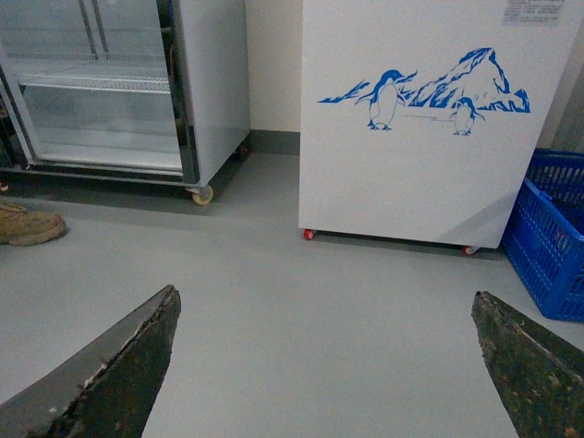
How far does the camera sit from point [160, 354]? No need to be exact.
9 centimeters

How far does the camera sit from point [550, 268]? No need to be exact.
74 centimeters

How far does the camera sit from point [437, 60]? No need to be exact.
70 centimeters

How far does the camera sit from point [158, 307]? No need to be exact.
9 centimeters

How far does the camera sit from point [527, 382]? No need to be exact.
8 centimeters

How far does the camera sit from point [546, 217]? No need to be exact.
76 centimeters

